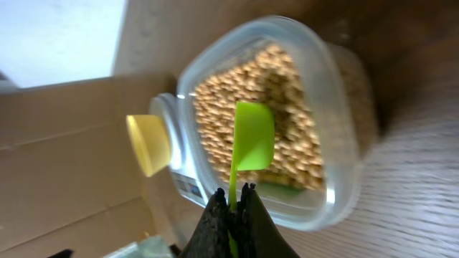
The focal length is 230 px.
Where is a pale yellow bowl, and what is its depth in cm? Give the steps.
Location: (148, 137)
Edges: (142, 115), (158, 171)
Size in the image = √((158 − 142)² + (171 − 115)²) = 58 px
Actual size ≈ 10.1 cm
Depth = focal length × actual size / size in the image = 230 × 10.1 / 58 = 40.1 cm
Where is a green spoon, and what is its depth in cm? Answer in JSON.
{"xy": [254, 120], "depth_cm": 13.7}
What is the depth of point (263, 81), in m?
0.15
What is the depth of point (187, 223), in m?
0.60
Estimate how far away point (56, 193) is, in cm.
98.3
